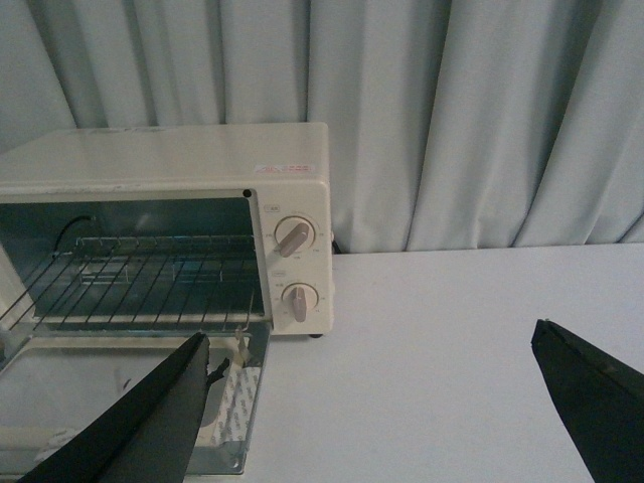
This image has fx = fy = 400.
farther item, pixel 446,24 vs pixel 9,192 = pixel 446,24
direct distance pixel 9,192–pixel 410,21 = 44 cm
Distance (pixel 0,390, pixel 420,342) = 45 cm
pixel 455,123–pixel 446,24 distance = 11 cm
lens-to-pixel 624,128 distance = 49 cm
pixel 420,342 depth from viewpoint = 46 cm
